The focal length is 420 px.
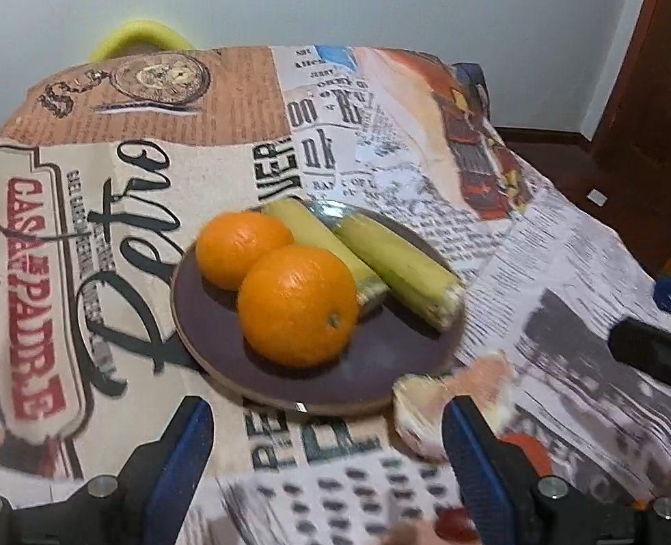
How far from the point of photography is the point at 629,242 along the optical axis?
1418 mm

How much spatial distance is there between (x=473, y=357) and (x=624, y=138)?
2.06 meters

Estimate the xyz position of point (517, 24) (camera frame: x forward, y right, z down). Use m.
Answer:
(1.358, 0.727, -1.005)

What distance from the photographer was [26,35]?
81.9 cm

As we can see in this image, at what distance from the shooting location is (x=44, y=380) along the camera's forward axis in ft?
0.69

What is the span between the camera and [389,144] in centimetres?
43.4

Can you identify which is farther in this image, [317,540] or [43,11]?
[43,11]

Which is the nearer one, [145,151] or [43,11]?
[145,151]

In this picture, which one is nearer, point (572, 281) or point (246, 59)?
point (572, 281)

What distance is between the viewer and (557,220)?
15.19 inches

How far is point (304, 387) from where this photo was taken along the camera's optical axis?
0.22 meters

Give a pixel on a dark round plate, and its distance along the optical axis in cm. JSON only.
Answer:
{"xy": [398, 360], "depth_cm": 24.9}

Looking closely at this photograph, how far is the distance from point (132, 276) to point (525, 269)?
0.31 metres

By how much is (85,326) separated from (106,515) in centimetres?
21.3

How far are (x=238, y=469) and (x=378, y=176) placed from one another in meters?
0.30

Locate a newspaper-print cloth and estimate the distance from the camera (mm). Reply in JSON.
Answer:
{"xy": [568, 278], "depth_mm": 328}

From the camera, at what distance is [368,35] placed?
1248 millimetres

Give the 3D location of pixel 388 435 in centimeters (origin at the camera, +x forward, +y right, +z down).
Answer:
(21.8, 2.9, 8.9)

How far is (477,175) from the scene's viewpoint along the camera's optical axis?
421mm
